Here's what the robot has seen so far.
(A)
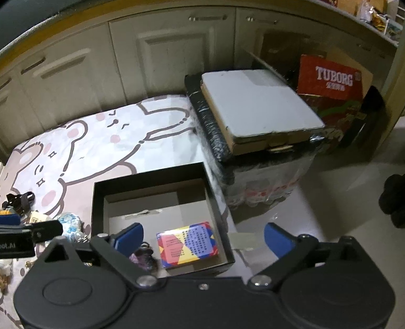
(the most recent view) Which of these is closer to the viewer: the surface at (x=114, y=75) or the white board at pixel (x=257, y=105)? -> white board at pixel (x=257, y=105)
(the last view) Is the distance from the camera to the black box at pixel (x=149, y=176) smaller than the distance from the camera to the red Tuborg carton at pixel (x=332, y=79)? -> yes
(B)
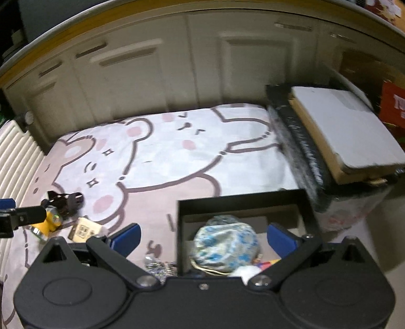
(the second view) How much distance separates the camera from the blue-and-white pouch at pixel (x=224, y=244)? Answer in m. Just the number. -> 0.245
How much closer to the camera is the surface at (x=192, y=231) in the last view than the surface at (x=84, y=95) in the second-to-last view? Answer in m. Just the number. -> 0.148
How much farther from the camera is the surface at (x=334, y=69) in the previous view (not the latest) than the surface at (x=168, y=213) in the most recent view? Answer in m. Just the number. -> 0.137
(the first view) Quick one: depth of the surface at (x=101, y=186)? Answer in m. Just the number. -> 0.291
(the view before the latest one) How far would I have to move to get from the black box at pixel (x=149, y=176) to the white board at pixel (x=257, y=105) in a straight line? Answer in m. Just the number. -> 0.233
